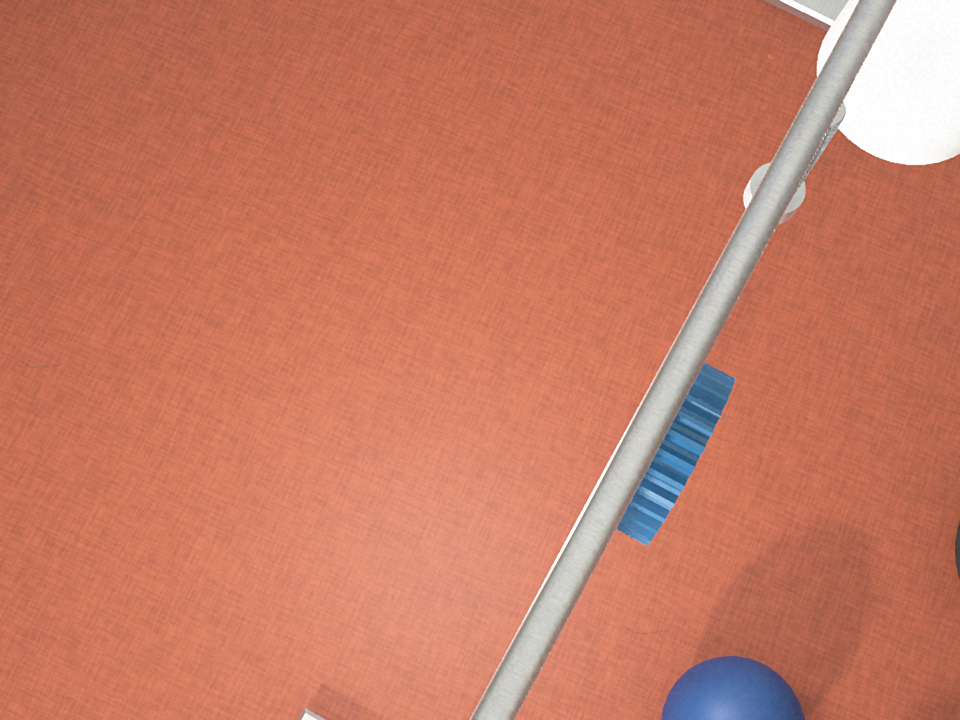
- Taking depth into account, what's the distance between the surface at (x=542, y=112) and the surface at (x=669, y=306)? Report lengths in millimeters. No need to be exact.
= 145
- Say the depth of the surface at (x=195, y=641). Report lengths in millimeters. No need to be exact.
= 696
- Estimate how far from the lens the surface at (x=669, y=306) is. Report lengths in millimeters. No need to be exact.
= 749
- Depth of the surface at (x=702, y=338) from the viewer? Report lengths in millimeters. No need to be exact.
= 299
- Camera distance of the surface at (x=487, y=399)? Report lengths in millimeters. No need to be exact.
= 733
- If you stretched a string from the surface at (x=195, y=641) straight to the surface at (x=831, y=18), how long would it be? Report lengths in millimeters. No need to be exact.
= 531
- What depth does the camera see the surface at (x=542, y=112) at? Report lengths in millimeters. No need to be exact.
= 781
